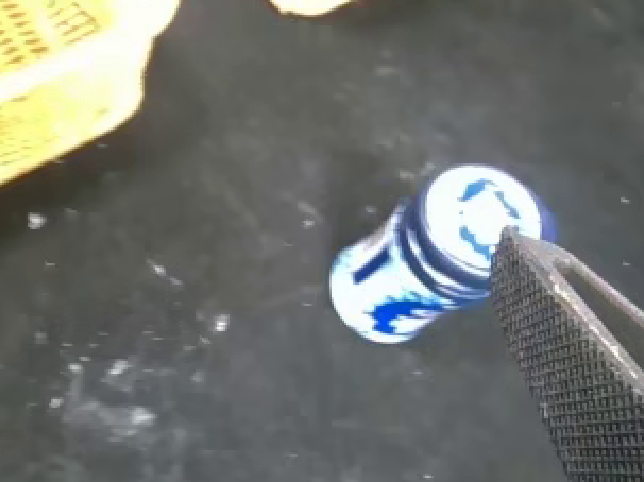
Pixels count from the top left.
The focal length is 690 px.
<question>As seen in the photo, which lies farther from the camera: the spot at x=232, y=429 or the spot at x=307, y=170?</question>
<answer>That would be the spot at x=307, y=170.</answer>
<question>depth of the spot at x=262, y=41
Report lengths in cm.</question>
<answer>Roughly 37 centimetres.</answer>
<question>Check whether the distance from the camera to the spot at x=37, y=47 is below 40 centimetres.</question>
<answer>Yes.</answer>
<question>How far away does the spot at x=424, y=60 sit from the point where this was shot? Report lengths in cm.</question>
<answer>Roughly 41 centimetres.</answer>
